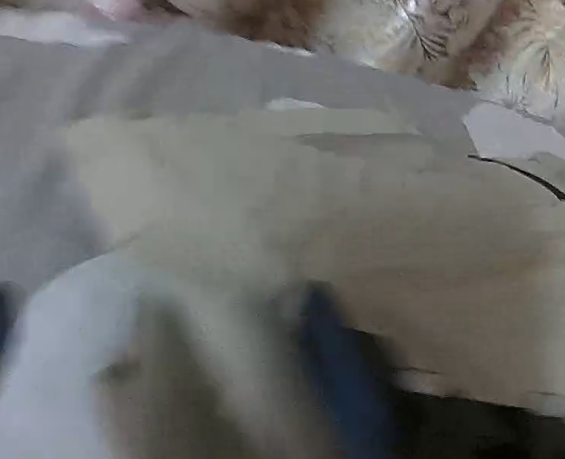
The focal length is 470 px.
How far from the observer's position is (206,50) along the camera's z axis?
0.258 meters

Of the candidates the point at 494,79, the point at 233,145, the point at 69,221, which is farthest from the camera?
the point at 494,79

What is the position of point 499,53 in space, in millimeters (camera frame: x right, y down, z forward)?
(257, -181, 465)

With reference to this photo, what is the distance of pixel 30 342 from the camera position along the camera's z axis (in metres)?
0.146

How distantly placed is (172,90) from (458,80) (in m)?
0.388

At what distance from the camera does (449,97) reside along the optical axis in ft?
1.103

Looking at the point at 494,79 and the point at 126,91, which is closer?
the point at 126,91

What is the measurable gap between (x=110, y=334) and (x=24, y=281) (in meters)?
0.038

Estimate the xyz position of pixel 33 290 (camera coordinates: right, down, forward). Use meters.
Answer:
(-0.090, 0.025, 0.155)

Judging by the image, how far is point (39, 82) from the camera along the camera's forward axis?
0.665 feet

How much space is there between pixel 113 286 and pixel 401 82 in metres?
0.247

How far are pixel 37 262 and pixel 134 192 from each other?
5.1cm

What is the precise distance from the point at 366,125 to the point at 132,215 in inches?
5.93

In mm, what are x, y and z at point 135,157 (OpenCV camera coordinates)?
(-65, -32, 199)

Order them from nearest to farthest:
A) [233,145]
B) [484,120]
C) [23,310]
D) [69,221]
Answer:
[23,310], [69,221], [233,145], [484,120]

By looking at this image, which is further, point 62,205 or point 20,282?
point 62,205

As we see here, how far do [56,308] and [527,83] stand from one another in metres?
0.518

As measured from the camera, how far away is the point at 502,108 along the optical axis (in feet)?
1.188

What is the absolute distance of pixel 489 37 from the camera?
456mm

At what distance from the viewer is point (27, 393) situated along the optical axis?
0.137 m

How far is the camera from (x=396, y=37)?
15.26 inches

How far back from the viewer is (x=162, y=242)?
18.3 centimetres

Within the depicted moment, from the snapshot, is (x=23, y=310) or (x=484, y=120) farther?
(x=484, y=120)
